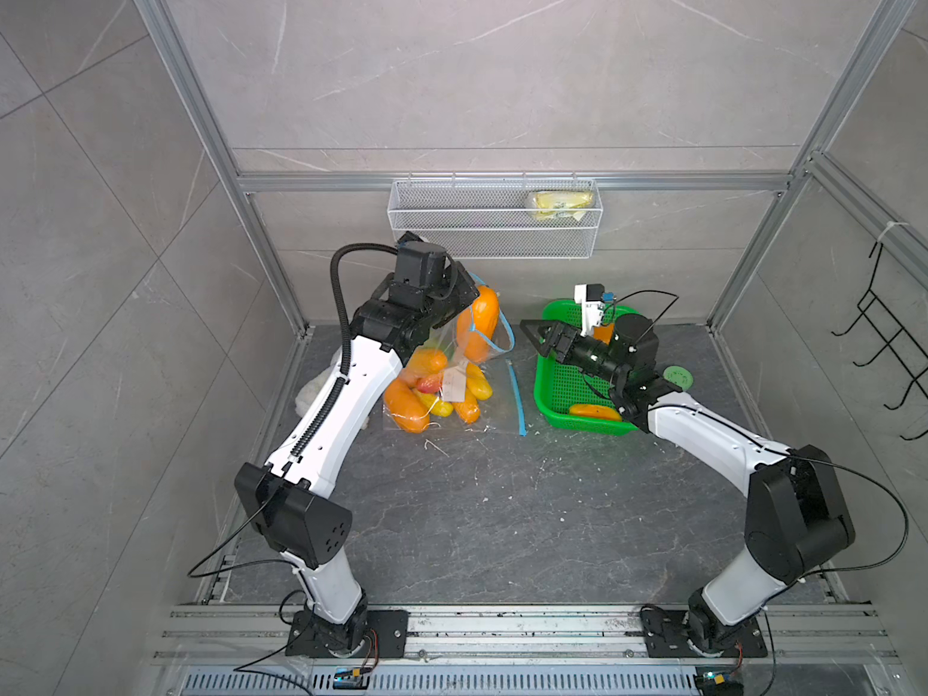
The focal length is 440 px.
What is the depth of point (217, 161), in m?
0.883
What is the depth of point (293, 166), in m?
0.928
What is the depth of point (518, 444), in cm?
99.4
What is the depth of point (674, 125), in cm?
86.9
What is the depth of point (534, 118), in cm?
85.3
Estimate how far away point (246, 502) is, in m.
0.457
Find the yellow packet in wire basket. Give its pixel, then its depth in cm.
(541, 199), 87.3 cm
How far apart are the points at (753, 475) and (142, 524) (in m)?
0.901
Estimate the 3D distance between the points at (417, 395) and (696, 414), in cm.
61.7
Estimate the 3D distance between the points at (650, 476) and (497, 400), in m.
0.383
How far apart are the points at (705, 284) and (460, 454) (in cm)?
79.7
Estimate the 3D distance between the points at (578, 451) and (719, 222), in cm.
63.5
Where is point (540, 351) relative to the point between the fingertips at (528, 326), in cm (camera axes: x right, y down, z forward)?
1.2, 4.9, -7.7
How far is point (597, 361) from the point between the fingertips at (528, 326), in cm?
14.9
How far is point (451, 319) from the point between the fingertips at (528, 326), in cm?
16.8
